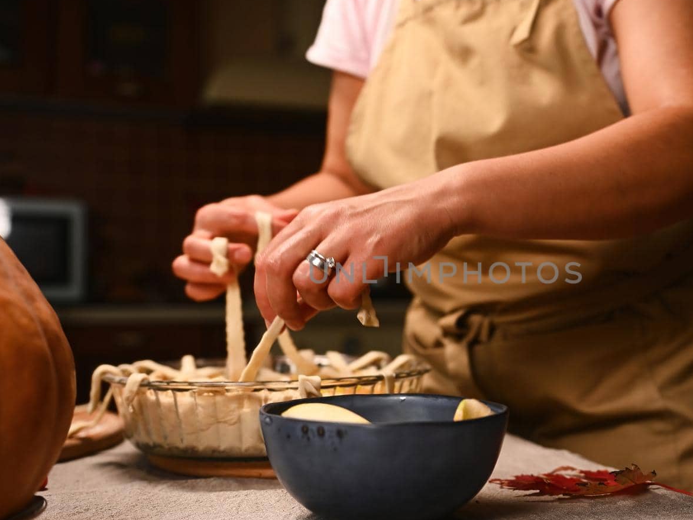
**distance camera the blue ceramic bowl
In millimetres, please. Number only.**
734

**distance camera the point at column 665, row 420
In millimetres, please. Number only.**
1167

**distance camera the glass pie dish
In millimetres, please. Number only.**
912

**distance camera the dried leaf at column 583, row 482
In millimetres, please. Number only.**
871

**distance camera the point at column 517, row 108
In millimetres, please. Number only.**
1162

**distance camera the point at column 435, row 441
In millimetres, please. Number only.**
739

